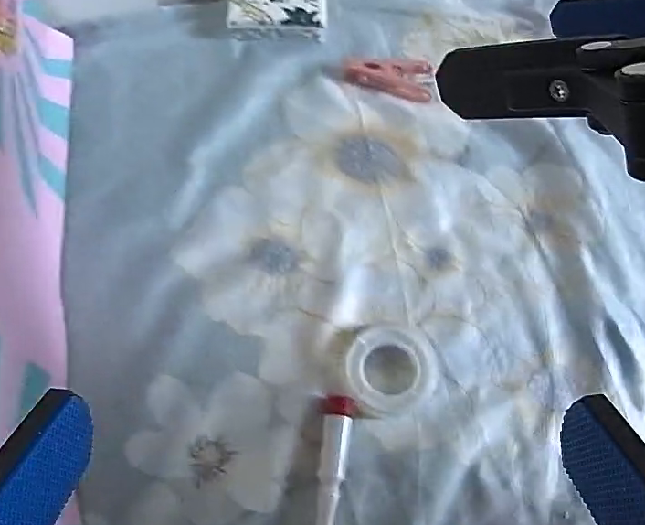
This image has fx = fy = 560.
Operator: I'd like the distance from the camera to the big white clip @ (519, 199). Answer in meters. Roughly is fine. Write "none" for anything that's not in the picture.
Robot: none
